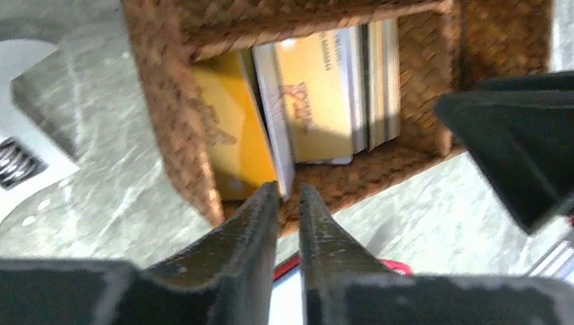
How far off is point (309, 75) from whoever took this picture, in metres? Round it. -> Roughly 0.25 m from the viewpoint.
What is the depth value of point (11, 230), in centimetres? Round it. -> Maybe 22 cm.
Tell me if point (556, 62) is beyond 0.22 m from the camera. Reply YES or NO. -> YES.
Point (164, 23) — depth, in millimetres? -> Around 160 mm.
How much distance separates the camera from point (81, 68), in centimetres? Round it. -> Looks like 21 cm.
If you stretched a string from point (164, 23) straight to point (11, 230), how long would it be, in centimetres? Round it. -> It's about 14 cm.
